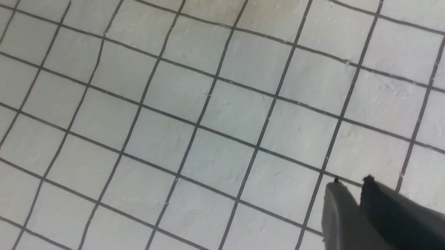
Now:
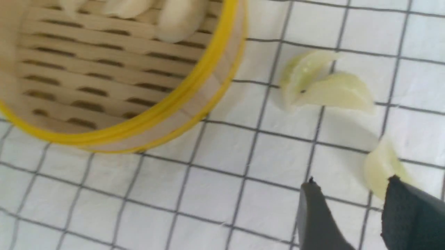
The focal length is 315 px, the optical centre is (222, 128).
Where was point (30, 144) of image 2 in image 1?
out of view
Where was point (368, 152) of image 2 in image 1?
out of view
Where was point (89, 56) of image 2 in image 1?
out of view
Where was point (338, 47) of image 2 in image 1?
out of view
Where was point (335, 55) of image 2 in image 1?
out of view
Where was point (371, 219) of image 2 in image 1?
out of view
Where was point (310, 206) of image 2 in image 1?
on the gripper
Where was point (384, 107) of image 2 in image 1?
out of view
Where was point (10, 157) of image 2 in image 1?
out of view
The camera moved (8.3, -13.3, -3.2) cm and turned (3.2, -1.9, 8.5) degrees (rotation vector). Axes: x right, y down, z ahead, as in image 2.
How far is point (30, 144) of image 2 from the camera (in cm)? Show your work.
In image 1: out of view, so can't triangulate
Depth ≈ 30.9 cm
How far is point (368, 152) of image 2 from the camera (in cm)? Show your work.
In image 1: out of view, so can't triangulate
Depth ≈ 24.9 cm
